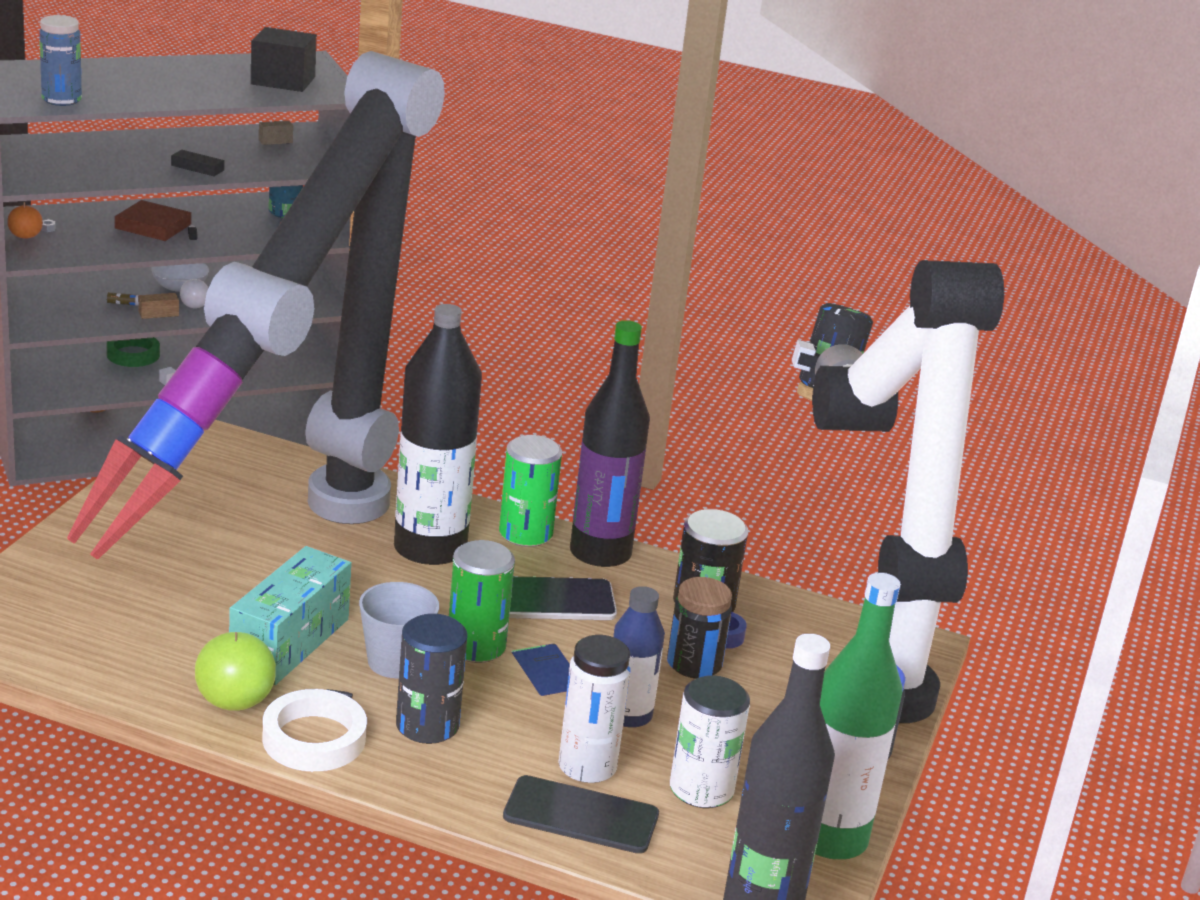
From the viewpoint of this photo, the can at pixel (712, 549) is 222 cm away.
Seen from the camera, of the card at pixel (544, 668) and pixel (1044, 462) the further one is pixel (1044, 462).
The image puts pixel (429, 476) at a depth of 226 cm.
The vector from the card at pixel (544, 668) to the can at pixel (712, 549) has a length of 24 cm.
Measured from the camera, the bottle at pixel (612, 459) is 228 cm away.
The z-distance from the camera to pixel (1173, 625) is 378 cm.
